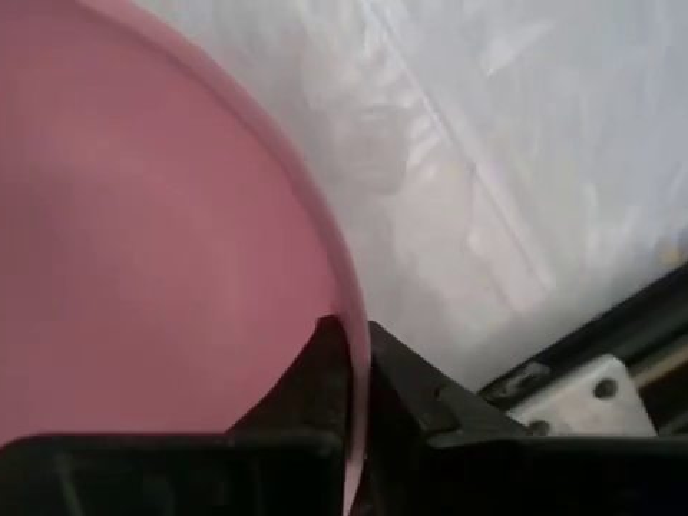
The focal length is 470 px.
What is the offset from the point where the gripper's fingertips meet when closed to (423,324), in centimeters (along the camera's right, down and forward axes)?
(3.2, 0.9, 9.1)

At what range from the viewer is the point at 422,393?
2.78 inches

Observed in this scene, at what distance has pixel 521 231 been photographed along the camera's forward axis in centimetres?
19.7

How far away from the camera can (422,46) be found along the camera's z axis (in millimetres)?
160

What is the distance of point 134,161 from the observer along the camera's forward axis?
12.0cm

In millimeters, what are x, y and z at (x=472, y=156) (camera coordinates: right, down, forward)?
(48, -38, 180)

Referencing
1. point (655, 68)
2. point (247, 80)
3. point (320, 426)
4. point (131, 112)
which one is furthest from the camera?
point (655, 68)

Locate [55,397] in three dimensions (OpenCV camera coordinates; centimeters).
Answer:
(-9.2, 4.4, 13.9)

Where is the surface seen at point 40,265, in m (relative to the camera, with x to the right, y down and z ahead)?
(-0.091, 0.002, 0.132)

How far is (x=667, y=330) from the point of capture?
0.733ft

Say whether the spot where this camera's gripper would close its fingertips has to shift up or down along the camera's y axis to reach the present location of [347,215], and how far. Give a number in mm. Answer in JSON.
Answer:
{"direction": "up", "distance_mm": 35}

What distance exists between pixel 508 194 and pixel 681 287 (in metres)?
0.098

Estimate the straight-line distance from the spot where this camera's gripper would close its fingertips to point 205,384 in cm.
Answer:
5.6

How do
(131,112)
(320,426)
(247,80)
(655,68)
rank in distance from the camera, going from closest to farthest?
(320,426) → (131,112) → (247,80) → (655,68)

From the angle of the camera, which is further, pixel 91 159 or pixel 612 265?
pixel 612 265

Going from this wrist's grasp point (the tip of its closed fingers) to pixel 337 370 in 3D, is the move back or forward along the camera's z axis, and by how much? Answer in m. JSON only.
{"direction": "back", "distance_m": 0.031}

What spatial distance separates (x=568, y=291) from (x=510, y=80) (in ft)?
0.322

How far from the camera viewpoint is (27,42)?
0.103m

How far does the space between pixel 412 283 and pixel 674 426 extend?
168mm

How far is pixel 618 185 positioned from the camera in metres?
0.203

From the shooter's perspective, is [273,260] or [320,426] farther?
[273,260]

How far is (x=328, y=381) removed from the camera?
7.4cm

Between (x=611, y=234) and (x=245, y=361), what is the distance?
16.9 cm

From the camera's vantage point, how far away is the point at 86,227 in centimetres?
12.9

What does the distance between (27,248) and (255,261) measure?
0.229 feet

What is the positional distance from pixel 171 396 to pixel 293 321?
0.160 ft
